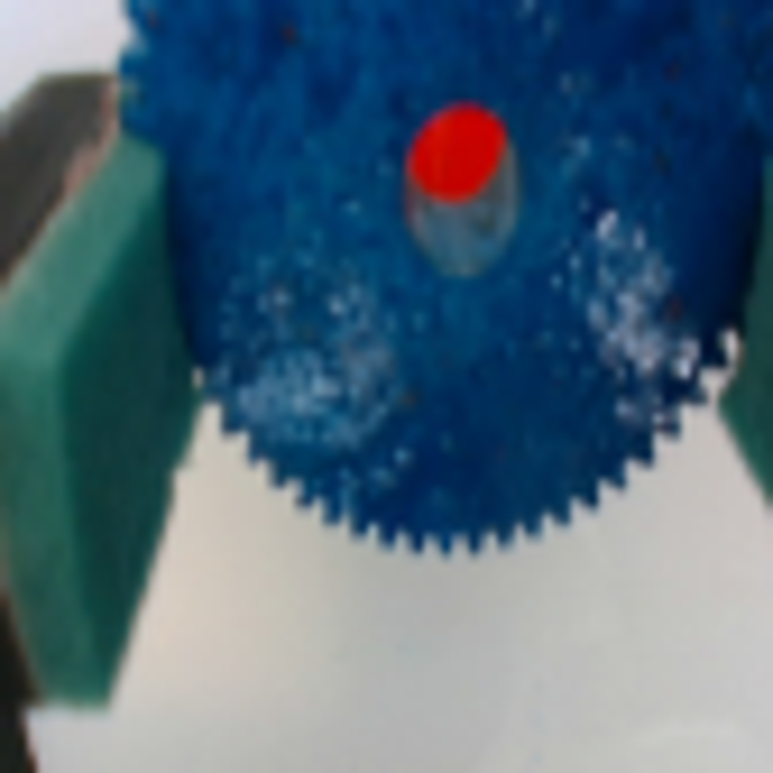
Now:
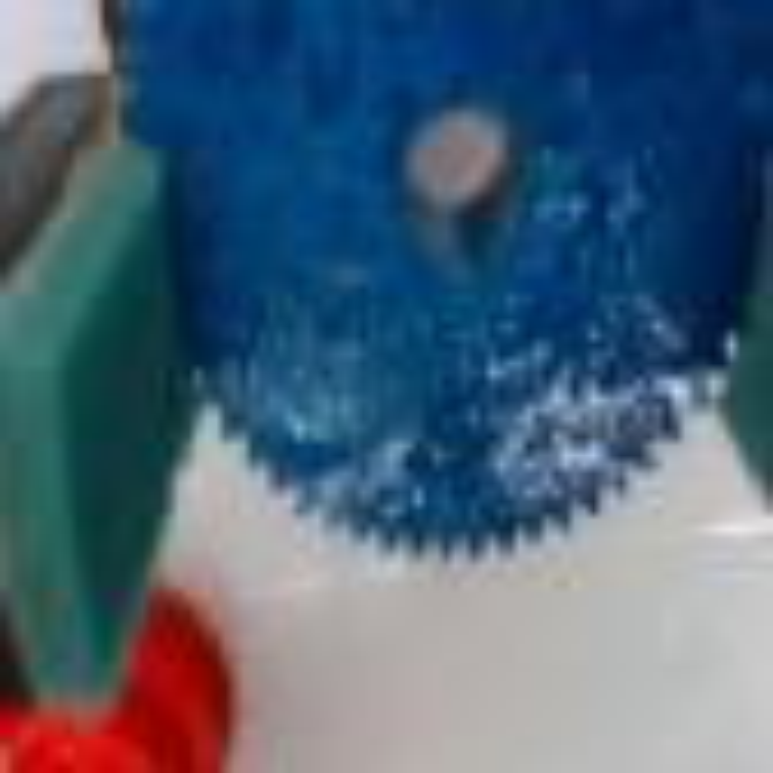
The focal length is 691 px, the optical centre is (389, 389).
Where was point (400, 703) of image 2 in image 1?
out of view
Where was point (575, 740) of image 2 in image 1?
out of view
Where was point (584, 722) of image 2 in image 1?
out of view
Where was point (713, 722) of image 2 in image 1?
out of view
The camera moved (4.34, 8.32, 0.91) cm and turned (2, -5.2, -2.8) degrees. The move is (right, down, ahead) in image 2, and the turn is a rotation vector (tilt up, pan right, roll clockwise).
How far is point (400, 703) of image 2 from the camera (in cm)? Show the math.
In image 1: out of view, so can't triangulate
Depth ≈ 34.0 cm
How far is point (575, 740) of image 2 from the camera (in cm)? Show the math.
In image 1: out of view, so can't triangulate
Depth ≈ 34.8 cm
